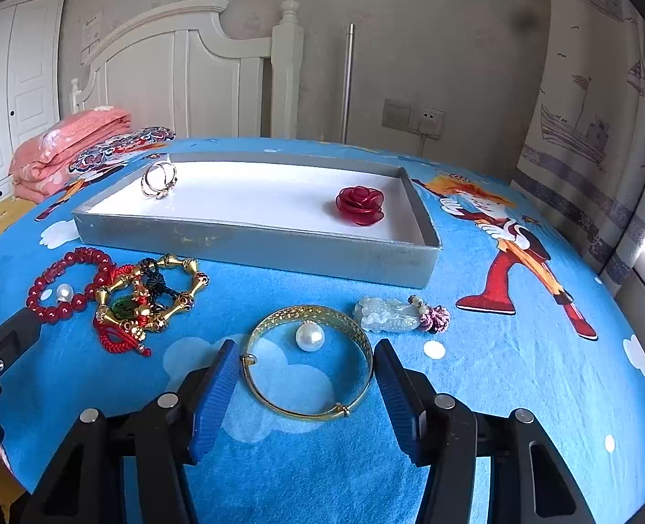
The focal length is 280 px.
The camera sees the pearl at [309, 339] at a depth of 12.8 cm.
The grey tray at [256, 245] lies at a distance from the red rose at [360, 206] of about 10.1 cm.
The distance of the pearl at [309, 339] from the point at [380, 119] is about 80.0 cm.
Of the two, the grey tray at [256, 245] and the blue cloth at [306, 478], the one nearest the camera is the blue cloth.
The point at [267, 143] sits 47.9 cm from the camera.
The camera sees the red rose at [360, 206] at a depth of 23.2 cm.
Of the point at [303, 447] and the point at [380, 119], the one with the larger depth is the point at [380, 119].
